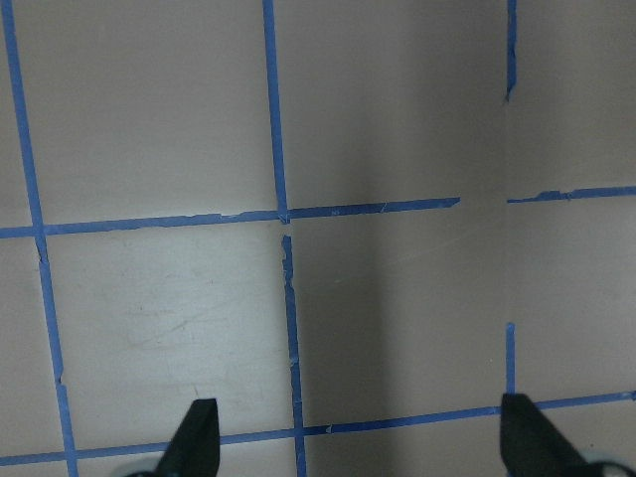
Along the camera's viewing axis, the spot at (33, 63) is 0.43 m out.
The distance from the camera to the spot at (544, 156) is 0.49 m.
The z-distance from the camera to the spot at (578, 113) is 0.49 m.
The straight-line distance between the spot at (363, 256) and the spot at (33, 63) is 0.37 m.
